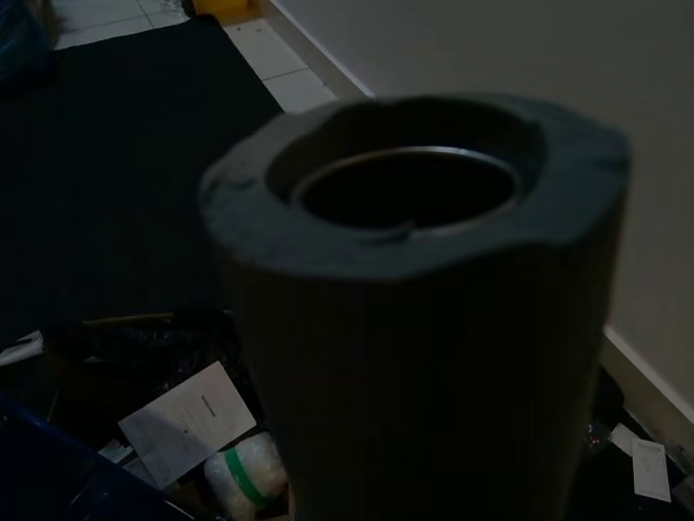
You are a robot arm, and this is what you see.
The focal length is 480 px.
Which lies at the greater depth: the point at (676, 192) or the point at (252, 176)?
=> point at (676, 192)
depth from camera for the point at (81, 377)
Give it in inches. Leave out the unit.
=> 22.0
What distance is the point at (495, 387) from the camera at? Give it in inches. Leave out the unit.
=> 3.6
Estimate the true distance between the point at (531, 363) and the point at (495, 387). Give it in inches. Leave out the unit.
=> 0.3
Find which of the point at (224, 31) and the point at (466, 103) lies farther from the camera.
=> point at (224, 31)
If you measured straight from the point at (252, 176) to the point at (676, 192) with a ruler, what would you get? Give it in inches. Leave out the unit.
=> 26.8
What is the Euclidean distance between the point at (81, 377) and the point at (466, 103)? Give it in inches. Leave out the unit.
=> 23.9
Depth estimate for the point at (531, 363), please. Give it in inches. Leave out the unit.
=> 3.6
